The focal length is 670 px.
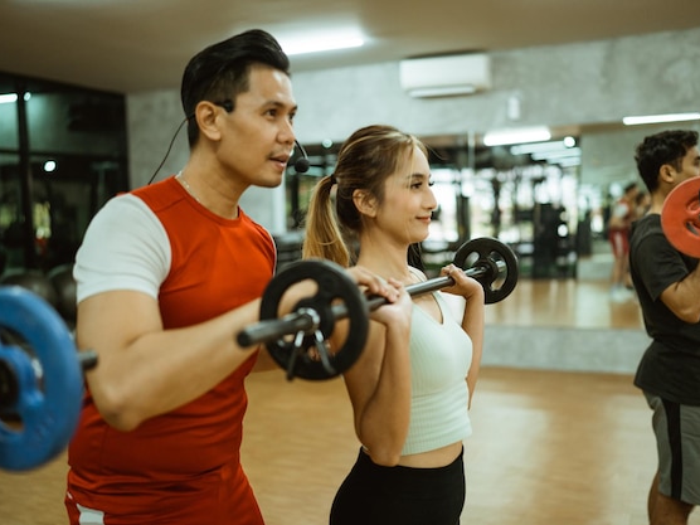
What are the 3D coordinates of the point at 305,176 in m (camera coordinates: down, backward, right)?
(-0.80, -6.25, -0.42)

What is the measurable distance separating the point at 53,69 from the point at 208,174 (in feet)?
17.4

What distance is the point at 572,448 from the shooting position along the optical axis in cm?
343

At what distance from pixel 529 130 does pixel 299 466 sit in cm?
329

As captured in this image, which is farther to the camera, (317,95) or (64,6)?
(317,95)

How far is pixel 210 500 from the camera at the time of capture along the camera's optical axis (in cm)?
114

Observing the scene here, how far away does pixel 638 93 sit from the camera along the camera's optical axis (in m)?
4.87

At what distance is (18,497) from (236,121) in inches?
104

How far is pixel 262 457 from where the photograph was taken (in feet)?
11.2

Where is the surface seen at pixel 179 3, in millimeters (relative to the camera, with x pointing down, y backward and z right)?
(-1521, -3937, -1000)

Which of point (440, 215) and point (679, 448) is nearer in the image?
point (679, 448)

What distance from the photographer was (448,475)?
1.30 metres

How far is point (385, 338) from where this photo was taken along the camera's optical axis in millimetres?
1155

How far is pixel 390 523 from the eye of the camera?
124cm

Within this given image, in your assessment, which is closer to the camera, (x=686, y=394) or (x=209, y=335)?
(x=209, y=335)

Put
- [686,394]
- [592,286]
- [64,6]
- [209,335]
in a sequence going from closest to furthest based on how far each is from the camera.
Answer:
[209,335]
[686,394]
[64,6]
[592,286]

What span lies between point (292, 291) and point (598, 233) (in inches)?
211

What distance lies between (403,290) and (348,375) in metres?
0.19

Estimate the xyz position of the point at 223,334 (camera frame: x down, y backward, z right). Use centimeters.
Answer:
(9, -84, -16)

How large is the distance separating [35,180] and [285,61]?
5788 millimetres

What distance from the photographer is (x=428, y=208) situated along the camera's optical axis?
1.39 metres

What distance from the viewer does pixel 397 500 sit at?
49.2 inches

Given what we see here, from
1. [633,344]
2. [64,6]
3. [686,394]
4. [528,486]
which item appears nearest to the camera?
[686,394]
